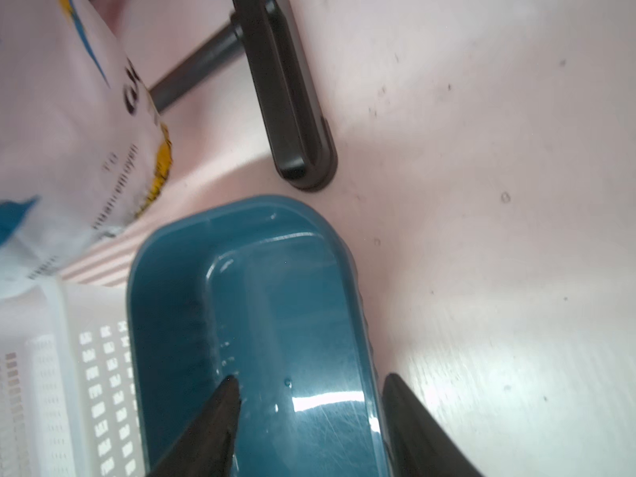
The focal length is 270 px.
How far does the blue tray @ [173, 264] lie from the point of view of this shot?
21cm.

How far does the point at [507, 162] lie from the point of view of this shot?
16cm.

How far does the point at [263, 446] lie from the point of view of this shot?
21cm.

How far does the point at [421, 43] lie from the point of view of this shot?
18cm.

